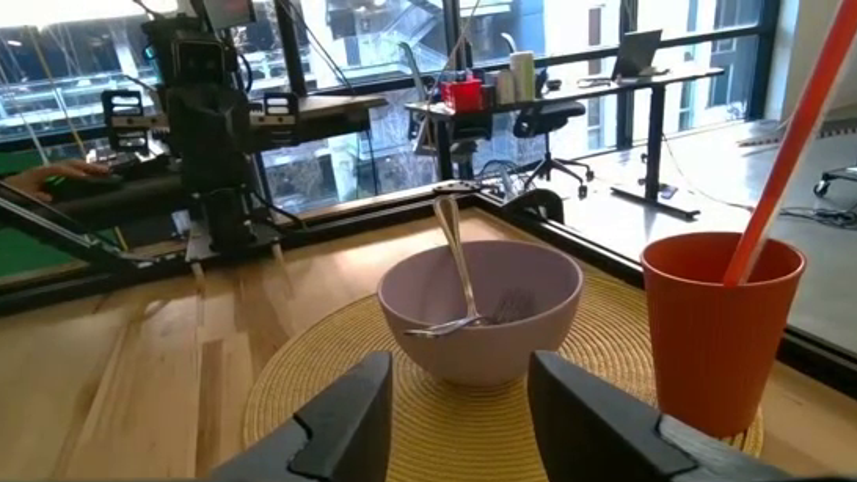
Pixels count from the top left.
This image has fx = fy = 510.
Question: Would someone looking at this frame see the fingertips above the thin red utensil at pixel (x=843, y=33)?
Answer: no

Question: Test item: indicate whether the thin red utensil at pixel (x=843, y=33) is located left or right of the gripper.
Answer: right

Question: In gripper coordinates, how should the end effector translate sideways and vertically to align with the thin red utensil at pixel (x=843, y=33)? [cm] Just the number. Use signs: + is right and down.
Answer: [+16.0, -7.9]

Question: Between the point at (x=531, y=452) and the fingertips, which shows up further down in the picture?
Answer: the point at (x=531, y=452)

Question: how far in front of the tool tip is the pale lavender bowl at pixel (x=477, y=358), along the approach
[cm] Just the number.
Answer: 17.8

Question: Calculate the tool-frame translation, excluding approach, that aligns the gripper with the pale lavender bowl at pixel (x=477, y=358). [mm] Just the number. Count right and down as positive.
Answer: [+26, +95]

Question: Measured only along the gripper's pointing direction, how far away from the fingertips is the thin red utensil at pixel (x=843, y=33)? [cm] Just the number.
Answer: 13.0

